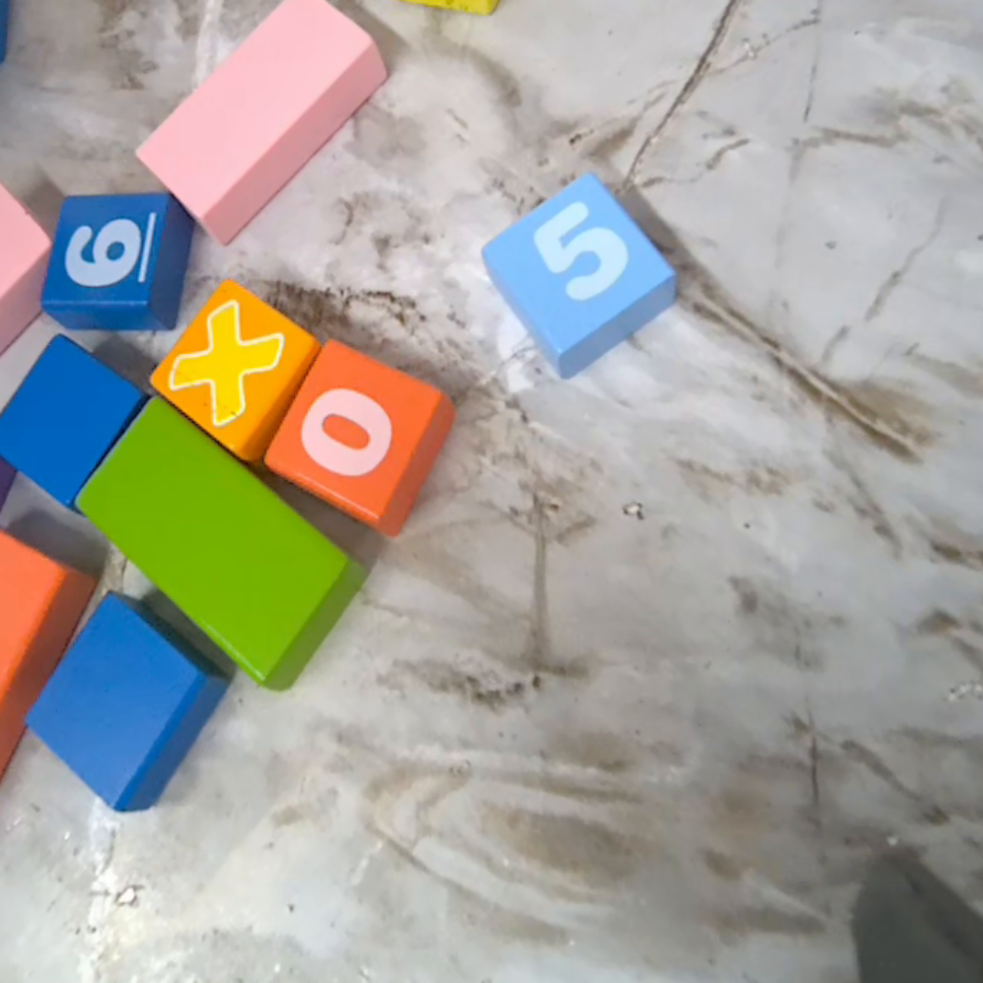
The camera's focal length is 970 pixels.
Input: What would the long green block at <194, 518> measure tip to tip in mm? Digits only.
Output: 60
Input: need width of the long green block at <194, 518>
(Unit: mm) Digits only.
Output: 29
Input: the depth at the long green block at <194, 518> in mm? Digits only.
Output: 203
